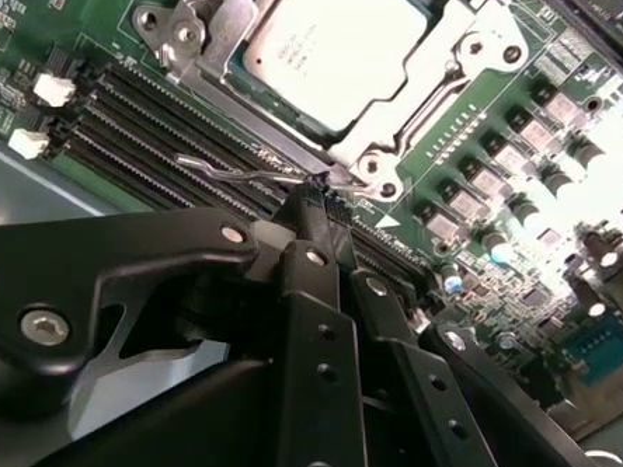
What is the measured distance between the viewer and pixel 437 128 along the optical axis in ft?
0.60

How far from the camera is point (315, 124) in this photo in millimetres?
178

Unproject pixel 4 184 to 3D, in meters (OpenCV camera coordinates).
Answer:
(-0.103, -0.017, 0.179)

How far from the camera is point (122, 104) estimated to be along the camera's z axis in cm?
17.5

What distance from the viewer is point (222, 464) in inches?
2.66

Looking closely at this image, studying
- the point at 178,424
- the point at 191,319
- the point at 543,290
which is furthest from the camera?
the point at 543,290

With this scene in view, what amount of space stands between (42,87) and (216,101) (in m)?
0.05

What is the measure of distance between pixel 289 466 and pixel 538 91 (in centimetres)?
15.3

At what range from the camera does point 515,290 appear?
0.22 m

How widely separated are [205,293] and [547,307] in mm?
160

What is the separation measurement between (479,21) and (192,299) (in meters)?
0.12

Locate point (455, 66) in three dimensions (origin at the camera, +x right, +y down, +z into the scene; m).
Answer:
(0.043, -0.050, 0.170)

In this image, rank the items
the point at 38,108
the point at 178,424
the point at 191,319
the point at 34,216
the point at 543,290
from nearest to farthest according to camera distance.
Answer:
the point at 178,424, the point at 191,319, the point at 38,108, the point at 34,216, the point at 543,290

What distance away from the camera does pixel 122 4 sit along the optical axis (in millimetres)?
163

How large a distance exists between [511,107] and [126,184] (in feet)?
0.42

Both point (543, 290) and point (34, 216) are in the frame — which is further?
point (543, 290)

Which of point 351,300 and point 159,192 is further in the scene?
point 159,192

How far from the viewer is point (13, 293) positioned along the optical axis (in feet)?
0.23

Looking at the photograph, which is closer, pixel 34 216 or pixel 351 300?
pixel 351 300

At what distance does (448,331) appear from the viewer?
0.12 metres

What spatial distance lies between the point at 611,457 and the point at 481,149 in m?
0.12

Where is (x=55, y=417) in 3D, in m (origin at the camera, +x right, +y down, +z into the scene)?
(-0.034, 0.024, 0.070)

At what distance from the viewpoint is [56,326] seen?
2.75 inches
